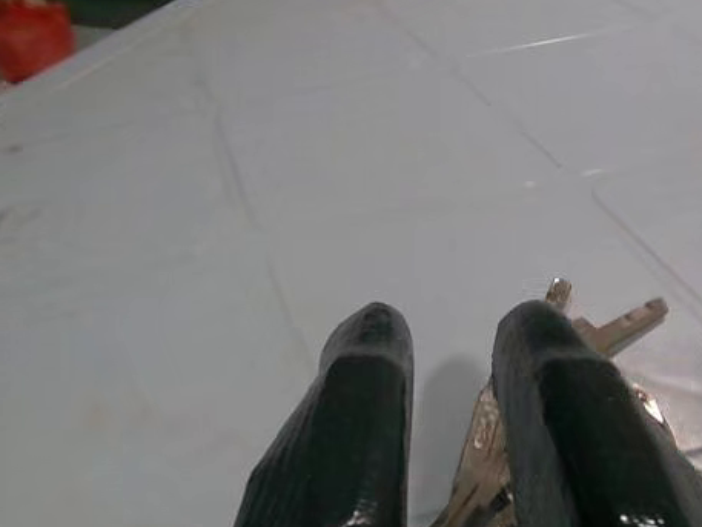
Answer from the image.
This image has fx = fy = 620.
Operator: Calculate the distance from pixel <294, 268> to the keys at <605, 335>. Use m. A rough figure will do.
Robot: About 0.10 m
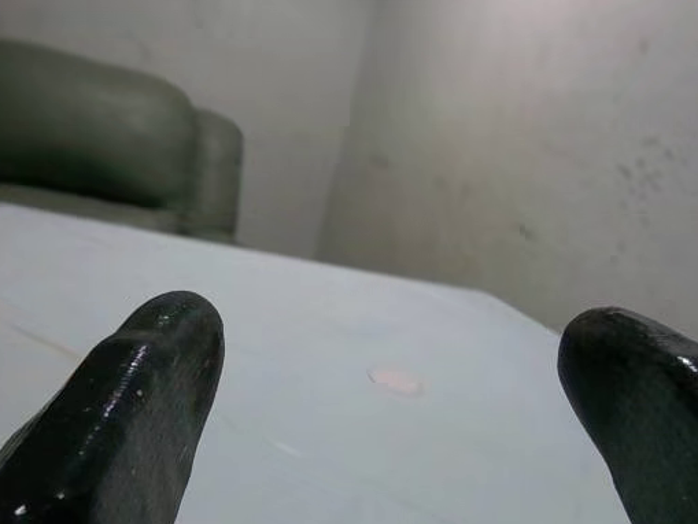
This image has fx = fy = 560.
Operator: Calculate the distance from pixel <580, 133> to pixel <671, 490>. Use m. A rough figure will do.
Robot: About 0.96 m
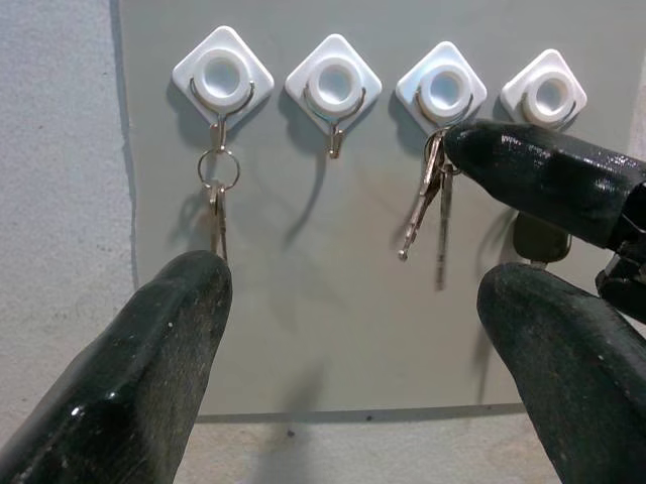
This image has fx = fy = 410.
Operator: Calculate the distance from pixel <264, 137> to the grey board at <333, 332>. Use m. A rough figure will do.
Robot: About 0.12 m
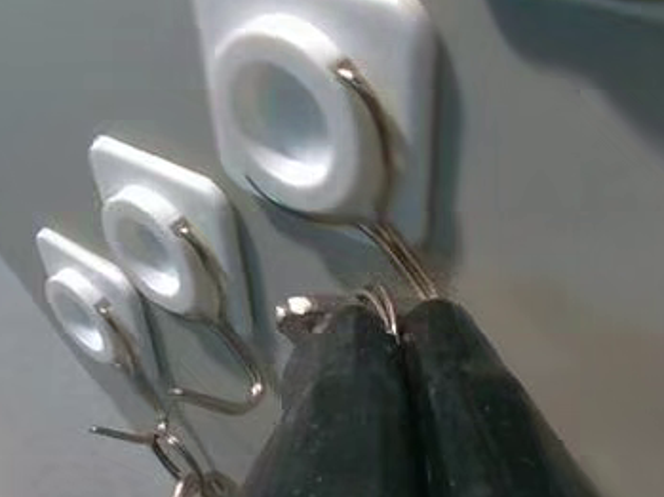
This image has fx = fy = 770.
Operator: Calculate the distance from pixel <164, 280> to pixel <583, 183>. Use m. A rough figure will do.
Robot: About 0.10 m
